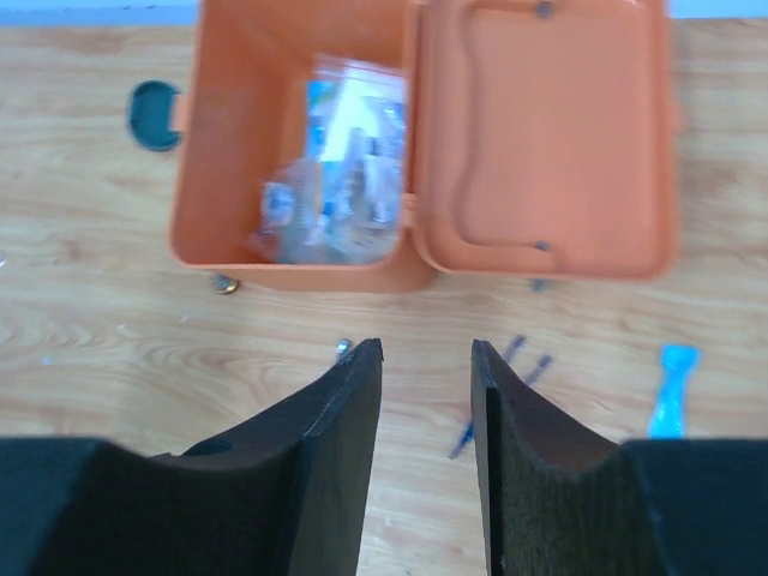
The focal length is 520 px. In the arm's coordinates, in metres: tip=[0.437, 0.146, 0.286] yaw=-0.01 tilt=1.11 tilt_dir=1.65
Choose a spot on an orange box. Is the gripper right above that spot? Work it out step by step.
Orange box: at (540, 186)
Spot straight below the gripper: (497, 388)
Gap right in the image: about 0.038 m
Gap up in the image: about 0.126 m
Image right, in the arm's axes = (cos(yaw), sin(yaw)) = (cos(-0.01), sin(-0.01)) = (1.000, -0.010)
Image up, in the arm's axes = (-sin(yaw), cos(yaw)) = (0.010, 1.000)
Move = gap right * image right + gap up * image up = 0.038 * (1.000, -0.010) + 0.126 * (0.010, 1.000) = (0.039, 0.126) m
New position = tip + move = (0.437, 0.146) + (0.039, 0.126) = (0.476, 0.272) m
Length of the move = sqrt(0.039^2 + 0.126^2) = 0.132 m
Lined up (within 0.02 m)? 0.132 >= 0.02, so no
